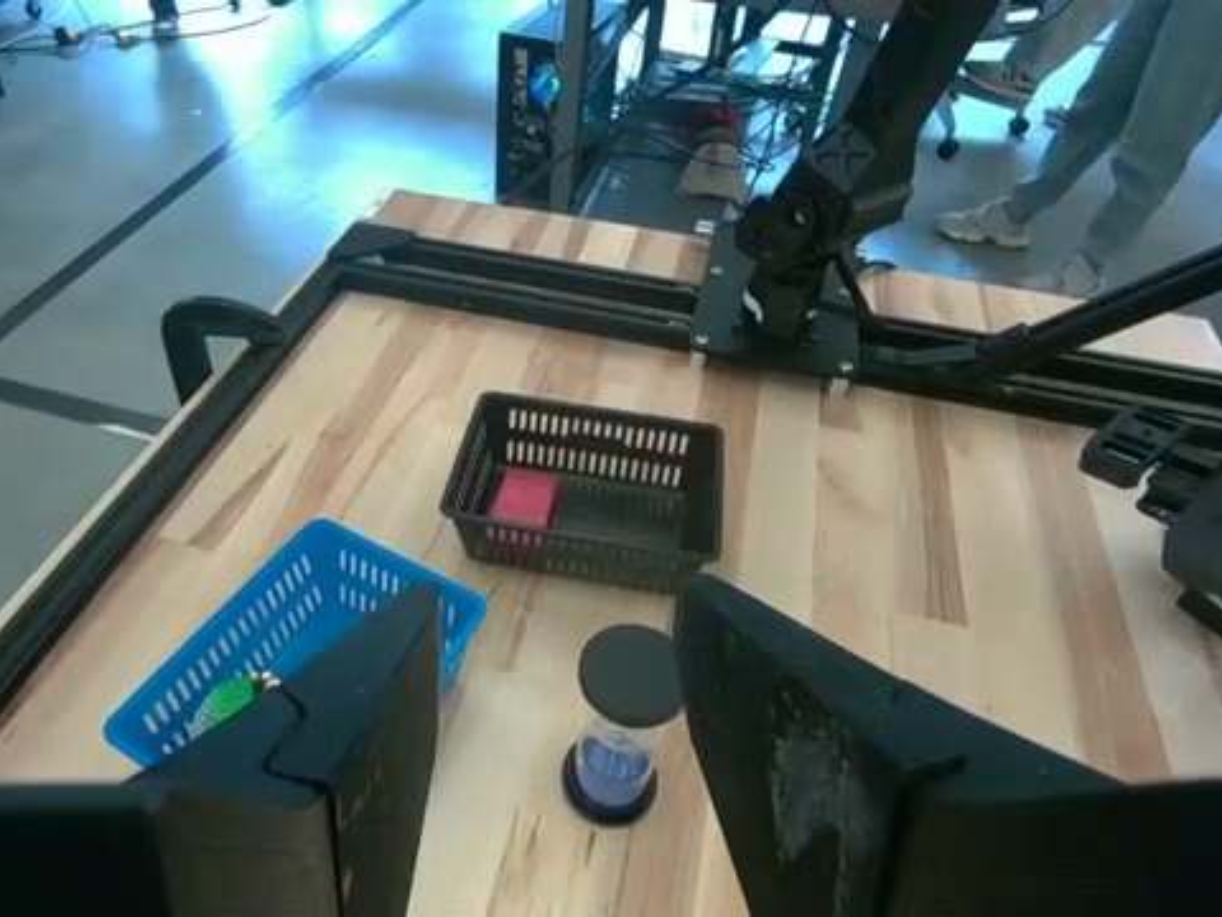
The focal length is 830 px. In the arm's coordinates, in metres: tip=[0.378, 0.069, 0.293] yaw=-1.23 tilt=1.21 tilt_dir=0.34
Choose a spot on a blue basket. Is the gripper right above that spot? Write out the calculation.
Blue basket: pixel (329, 576)
Where the gripper would land: below the image
Gap right in the image ≈ -0.101 m
Gap up in the image ≈ 0.238 m
Image right, in the arm's axes = (cos(yaw), sin(yaw)) = (cos(-1.23), sin(-1.23)) = (0.334, -0.942)
Image up, in the arm's axes = (-sin(yaw), cos(yaw)) = (0.942, 0.334)
Move = gap right × image right + gap up × image up = -0.101 × (0.334, -0.942) + 0.238 × (0.942, 0.334) = (0.190, 0.175) m
Goal = tip + move = (0.378, 0.069) + (0.190, 0.175) = (0.568, 0.244) m
Distance to move = √(0.190² + 0.175²) = 0.258 m
Lined up (within 0.02 m)? 0.258 ≥ 0.02, so no
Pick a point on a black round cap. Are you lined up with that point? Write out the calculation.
Black round cap: pixel (625, 671)
Where the gripper would land: below the image
Gap right in the image ≈ 0.044 m
Gap up in the image ≈ 0.129 m
Image right, in the arm's axes = (cos(yaw), sin(yaw)) = (cos(-1.23), sin(-1.23)) = (0.334, -0.942)
Image up, in the arm's axes = (-sin(yaw), cos(yaw)) = (0.942, 0.334)
Move = gap right × image right + gap up × image up = 0.044 × (0.334, -0.942) + 0.129 × (0.942, 0.334) = (0.136, 0.002) m
Goal = tip + move = (0.378, 0.069) + (0.136, 0.002) = (0.514, 0.071) m
Distance to move = √(0.136² + 0.002²) = 0.136 m
Lined up (within 0.02 m)? 0.136 ≥ 0.02, so no
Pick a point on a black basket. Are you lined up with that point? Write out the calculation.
Black basket: pixel (665, 508)
Where the gripper would land: below the image
Gap right in the image ≈ 0.101 m
Gap up in the image ≈ 0.313 m
Image right, in the arm's axes = (cos(yaw), sin(yaw)) = (cos(-1.23), sin(-1.23)) = (0.334, -0.942)
Image up, in the arm's axes = (-sin(yaw), cos(yaw)) = (0.942, 0.334)
Move = gap right × image right + gap up × image up = 0.101 × (0.334, -0.942) + 0.313 × (0.942, 0.334) = (0.329, 0.009) m
Goal = tip + move = (0.378, 0.069) + (0.329, 0.009) = (0.707, 0.078) m
Distance to move = √(0.329² + 0.009²) = 0.329 m
Lined up (within 0.02 m)? 0.329 ≥ 0.02, so no
